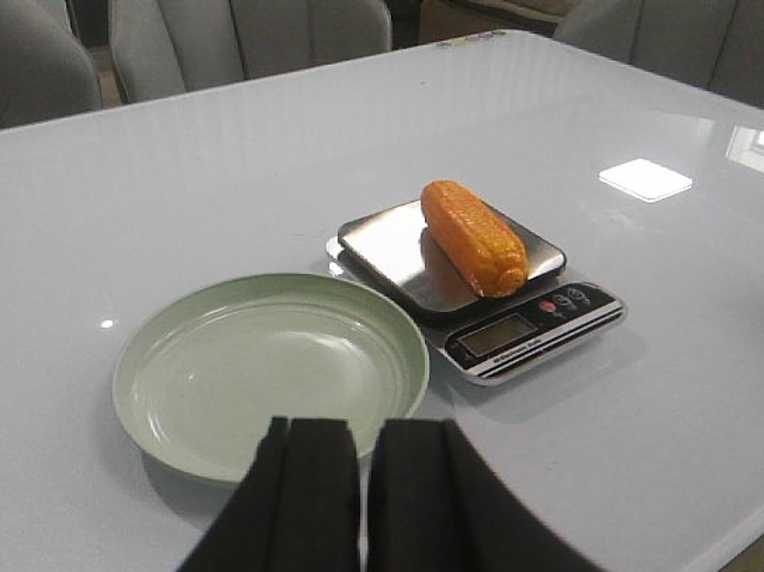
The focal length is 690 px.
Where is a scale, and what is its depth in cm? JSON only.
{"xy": [494, 340], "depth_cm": 46.5}
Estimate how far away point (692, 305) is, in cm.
54.1
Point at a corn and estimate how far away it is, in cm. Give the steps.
Pixel: (487, 253)
Edges: (449, 256), (497, 217)
Size in pixels = sqrt((497 - 449)^2 + (256 - 217)^2) = 62 px
True size ≈ 4.3 cm
Depth = focal length * true size / size in pixels = 690 * 4.3 / 62 = 47.9 cm
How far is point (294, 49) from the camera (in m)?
1.235
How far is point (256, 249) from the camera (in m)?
0.602
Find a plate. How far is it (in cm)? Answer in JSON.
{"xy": [253, 350], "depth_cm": 47.8}
